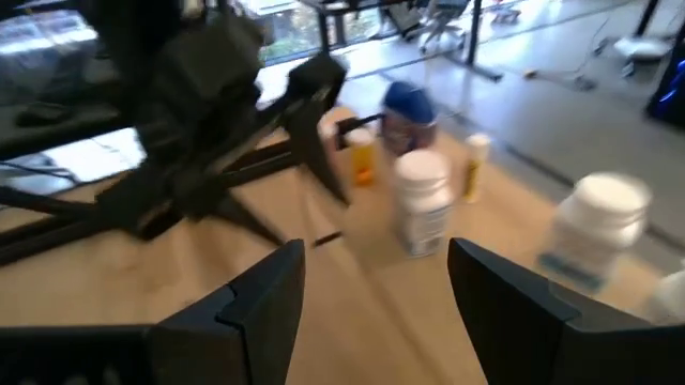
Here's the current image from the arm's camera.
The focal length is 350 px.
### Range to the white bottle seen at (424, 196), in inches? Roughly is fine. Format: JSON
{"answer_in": 11}

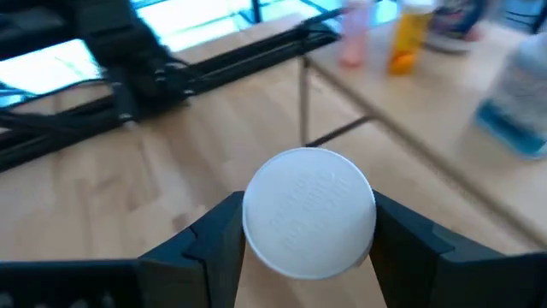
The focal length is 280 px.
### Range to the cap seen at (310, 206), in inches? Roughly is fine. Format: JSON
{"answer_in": 4}

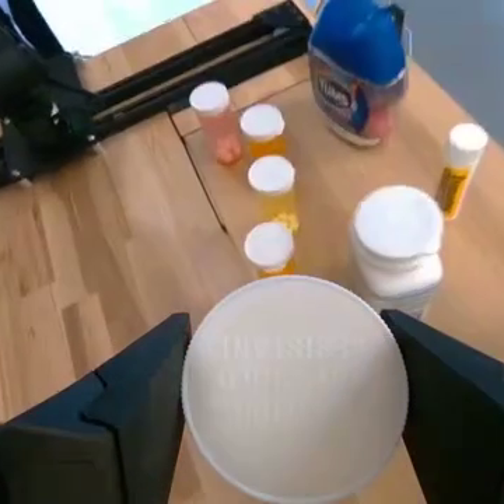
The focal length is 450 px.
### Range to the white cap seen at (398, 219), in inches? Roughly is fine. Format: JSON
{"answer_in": 8}

